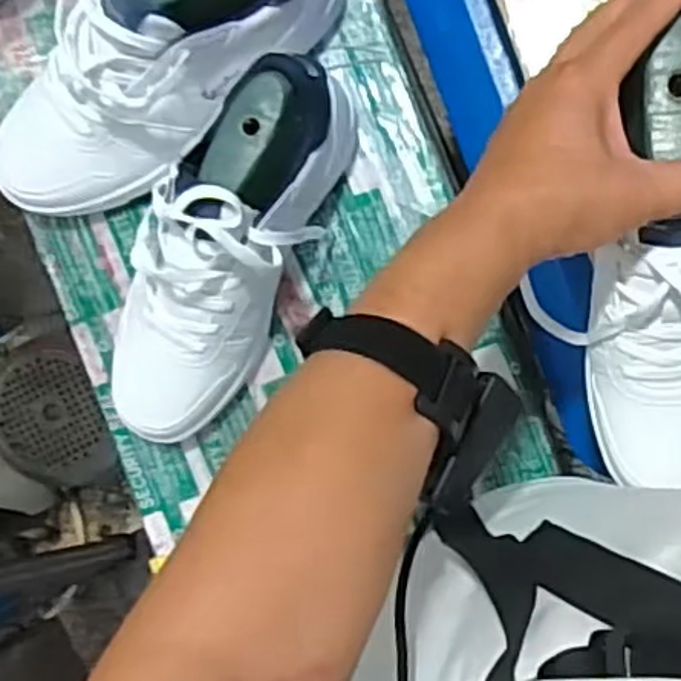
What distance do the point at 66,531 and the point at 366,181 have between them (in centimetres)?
75.3

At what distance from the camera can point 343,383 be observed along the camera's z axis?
357mm

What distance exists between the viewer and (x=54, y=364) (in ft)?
3.232

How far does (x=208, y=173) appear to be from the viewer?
0.580m

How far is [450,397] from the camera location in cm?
38.7

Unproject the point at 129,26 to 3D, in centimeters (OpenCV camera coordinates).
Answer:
(-12.6, -19.4, 58.3)

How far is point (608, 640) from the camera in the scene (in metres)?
0.335

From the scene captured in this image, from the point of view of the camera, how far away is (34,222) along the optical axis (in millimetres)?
733

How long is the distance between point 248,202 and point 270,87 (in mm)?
73

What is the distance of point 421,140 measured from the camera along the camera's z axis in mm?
675

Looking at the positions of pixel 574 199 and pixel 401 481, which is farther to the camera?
pixel 574 199

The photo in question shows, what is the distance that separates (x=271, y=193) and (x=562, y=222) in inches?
9.03

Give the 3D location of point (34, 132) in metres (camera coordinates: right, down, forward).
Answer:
(-0.211, -0.147, 0.675)

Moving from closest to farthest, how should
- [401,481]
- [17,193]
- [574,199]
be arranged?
[401,481]
[574,199]
[17,193]

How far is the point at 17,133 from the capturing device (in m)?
0.681

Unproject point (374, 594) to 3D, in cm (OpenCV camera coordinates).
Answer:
(1.5, 9.9, 34.7)

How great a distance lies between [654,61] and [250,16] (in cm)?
27.7

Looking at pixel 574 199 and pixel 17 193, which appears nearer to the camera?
pixel 574 199

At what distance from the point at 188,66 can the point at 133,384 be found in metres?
0.231

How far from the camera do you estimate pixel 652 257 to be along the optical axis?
0.458 meters

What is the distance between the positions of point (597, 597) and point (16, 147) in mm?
525

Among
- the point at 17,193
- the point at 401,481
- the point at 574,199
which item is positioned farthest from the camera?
the point at 17,193
